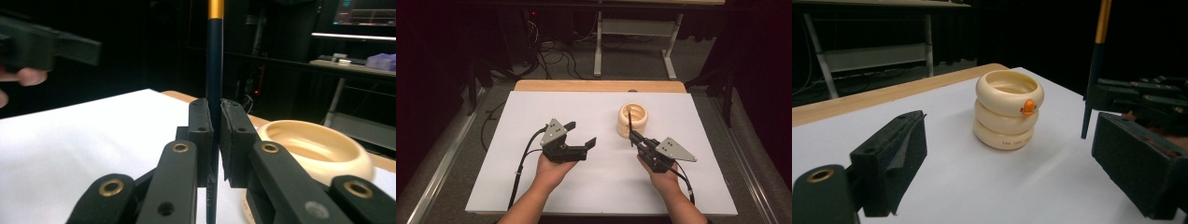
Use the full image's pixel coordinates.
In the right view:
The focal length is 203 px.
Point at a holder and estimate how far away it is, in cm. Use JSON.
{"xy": [1007, 109], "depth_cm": 26.6}
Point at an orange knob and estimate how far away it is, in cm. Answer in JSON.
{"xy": [1028, 107], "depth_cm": 26.4}
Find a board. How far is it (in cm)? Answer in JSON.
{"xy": [1064, 144], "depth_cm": 34.9}
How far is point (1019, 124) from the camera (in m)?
0.283
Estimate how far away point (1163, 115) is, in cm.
16.7
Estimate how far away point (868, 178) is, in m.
0.061
